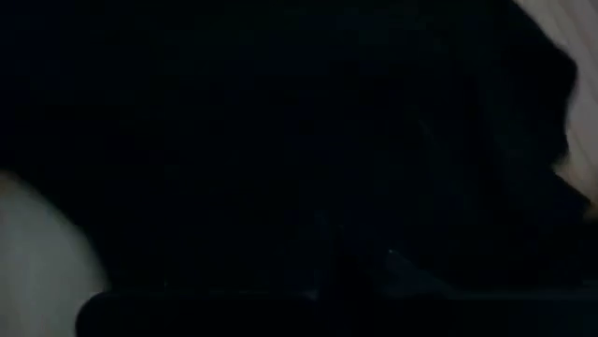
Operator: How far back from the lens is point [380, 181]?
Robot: 16.6 centimeters.
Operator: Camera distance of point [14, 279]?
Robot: 9.7 centimeters.
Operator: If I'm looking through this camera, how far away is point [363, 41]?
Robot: 17.4 centimeters.
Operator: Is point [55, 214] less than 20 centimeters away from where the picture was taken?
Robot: Yes.
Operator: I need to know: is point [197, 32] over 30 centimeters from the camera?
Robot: No.
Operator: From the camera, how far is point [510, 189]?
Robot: 17.9 centimeters.
